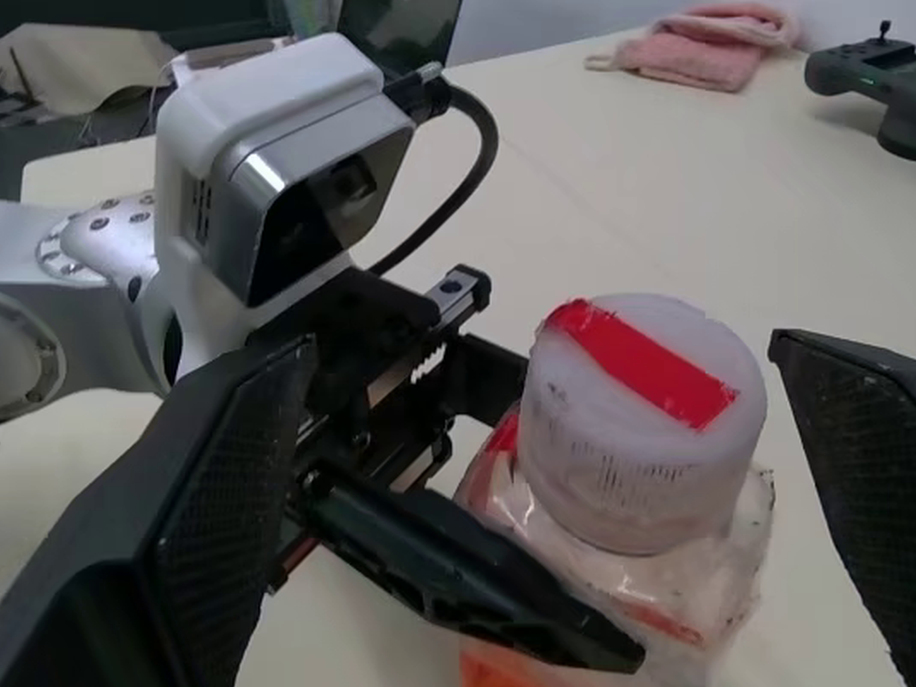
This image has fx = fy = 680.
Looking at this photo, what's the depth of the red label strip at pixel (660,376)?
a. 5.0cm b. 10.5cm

b. 10.5cm

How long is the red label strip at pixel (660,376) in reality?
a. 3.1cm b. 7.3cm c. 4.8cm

a. 3.1cm

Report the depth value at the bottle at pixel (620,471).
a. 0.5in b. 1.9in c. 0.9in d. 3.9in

d. 3.9in

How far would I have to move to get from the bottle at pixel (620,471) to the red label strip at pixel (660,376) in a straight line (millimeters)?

16mm.

